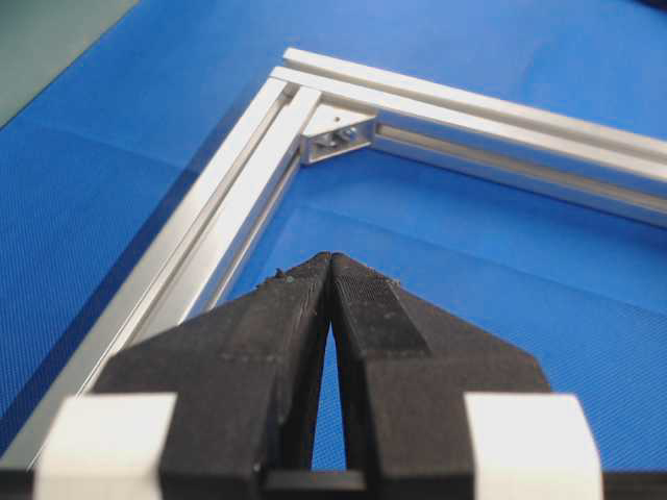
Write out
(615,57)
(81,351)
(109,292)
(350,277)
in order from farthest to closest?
(615,57), (109,292), (81,351), (350,277)

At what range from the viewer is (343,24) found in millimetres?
421

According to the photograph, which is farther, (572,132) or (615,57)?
(615,57)

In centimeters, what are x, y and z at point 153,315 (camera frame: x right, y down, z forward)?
(-5.9, 2.4, 23.3)

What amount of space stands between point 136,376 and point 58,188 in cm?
25.9

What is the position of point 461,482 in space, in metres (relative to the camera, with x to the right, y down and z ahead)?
(0.013, 0.022, 0.061)

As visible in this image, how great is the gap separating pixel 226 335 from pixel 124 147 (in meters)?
0.27

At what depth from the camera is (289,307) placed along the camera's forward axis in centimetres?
10.2

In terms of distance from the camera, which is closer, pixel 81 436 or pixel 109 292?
pixel 81 436

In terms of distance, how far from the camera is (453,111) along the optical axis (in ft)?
1.06

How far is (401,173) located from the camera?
0.33m

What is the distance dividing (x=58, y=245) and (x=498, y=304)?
190 mm

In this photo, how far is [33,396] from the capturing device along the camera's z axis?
0.784 ft

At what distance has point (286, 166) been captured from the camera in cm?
30.4

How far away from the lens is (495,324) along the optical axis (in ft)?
0.90

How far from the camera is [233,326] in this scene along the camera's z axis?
0.298 ft

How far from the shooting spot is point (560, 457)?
6.2 cm

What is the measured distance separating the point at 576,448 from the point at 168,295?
7.49 inches

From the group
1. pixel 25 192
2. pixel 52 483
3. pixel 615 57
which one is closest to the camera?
pixel 52 483

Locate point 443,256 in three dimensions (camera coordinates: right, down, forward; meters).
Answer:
(0.054, 0.005, 0.296)

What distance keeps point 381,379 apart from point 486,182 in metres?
0.27

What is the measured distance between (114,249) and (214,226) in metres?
0.06

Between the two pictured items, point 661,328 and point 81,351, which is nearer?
point 81,351
